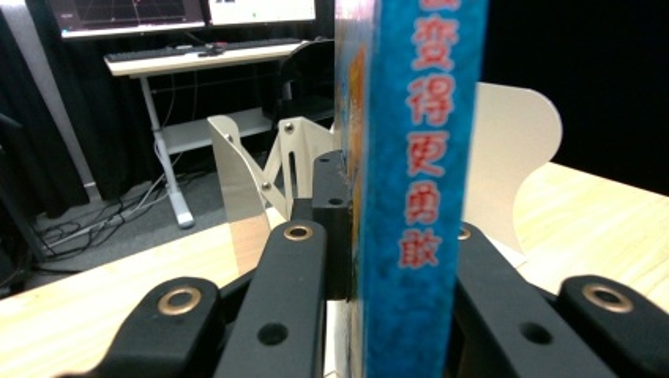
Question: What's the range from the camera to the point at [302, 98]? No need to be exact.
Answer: Looks like 200 cm.

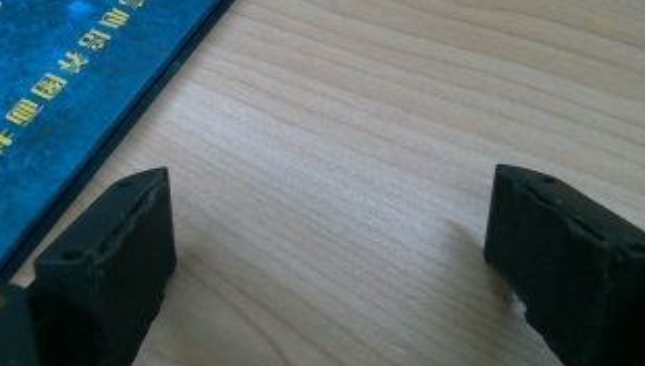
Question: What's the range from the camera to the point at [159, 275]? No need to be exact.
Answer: Looks like 8 cm.

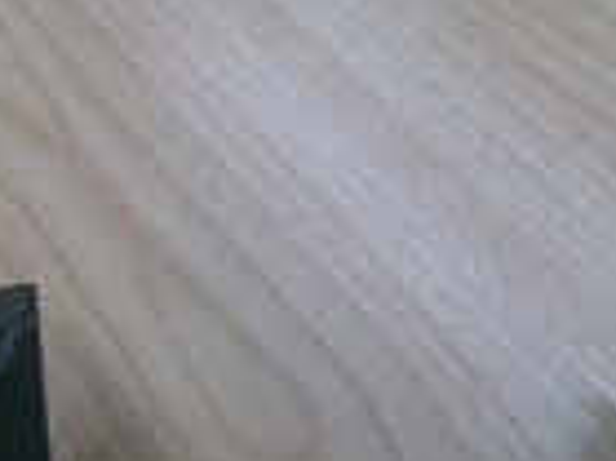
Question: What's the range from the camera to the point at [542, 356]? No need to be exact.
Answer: Looks like 11 cm.

